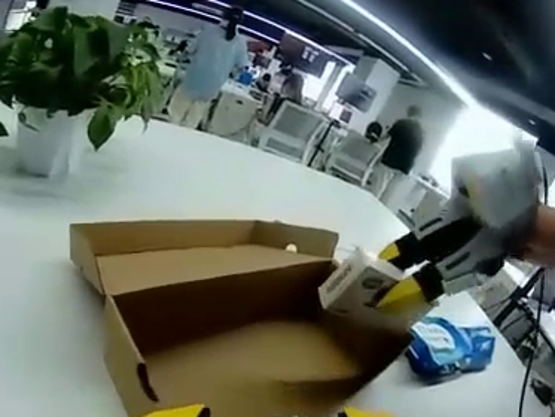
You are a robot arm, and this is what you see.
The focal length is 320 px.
**camera to the spot at 174,103 distance pls
Answer in centimeters.**
264.8 cm

**So how far away from us is the spot at 380,136 in this picture? Answer in centimeters.**
314.5 cm

**How far back from the lens is the spot at 423,179? Answer in centimeters.**
416.2 cm

**Measure how far the spot at 241,274 and the spot at 57,267 are from each other. Answer in centimeters.**
22.5 cm

